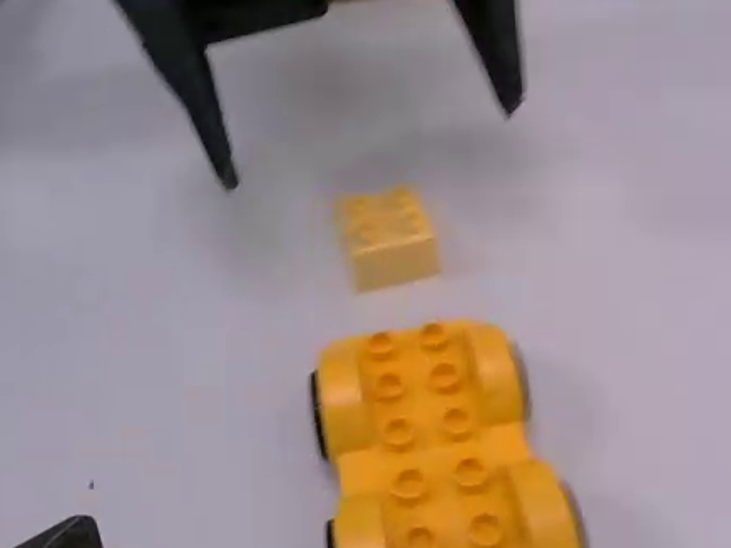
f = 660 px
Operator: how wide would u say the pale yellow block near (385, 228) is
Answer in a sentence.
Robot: For the pale yellow block near (385, 228), the width is 1.3 inches.
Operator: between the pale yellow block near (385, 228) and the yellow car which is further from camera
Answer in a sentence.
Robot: Between the pale yellow block near (385, 228) and the yellow car, the object deeper in the scene is the pale yellow block.
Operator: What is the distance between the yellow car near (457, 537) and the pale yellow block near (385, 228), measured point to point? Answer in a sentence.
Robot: The direct distance between the yellow car near (457, 537) and the pale yellow block near (385, 228) works out to 4.8 inches.
